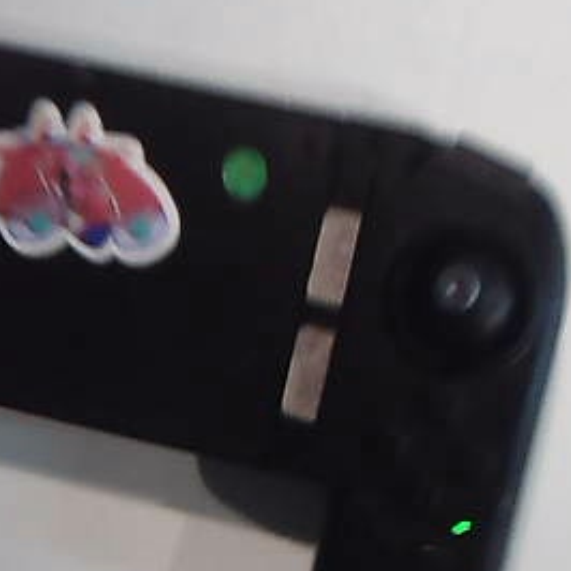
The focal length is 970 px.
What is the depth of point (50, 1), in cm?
23.4
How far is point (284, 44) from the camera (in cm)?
22.7
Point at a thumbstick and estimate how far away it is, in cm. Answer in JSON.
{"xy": [462, 290], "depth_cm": 18.8}
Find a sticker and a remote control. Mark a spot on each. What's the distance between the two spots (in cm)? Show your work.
Sticker: at (69, 183), depth ≈ 20.9 cm
Remote control: at (138, 318), depth ≈ 20.9 cm
Offset across the image ≈ 3.2 cm
Depth offset = 20.9 - 20.9 = 0.0 cm
Total distance = √(offset across the image² + depth offset²) = √(3.2² + 0.0²) = 3.2 cm
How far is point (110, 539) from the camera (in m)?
0.252
